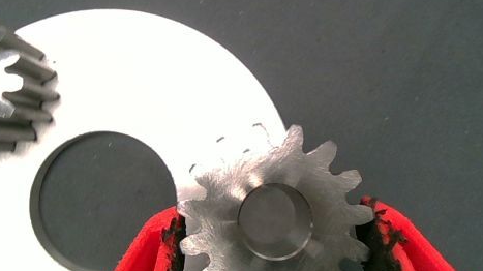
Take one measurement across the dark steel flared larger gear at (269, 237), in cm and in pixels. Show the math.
True size ≈ 3.2 cm
Edges: (204, 269), (345, 201)
Size in the image = sqrt((345 - 204)^2 + (269 - 201)^2) = 157 px
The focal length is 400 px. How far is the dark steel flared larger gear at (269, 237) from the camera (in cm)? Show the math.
Depth = focal length * true size / size in the image = 400 * 3.2 / 157 = 8.2 cm
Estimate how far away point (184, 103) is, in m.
0.140
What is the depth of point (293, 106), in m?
0.149
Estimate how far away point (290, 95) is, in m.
0.149
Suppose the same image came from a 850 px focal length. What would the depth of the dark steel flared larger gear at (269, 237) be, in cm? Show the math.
Depth = focal length * true size / size in the image = 850 * 3.2 / 157 = 17.3 cm
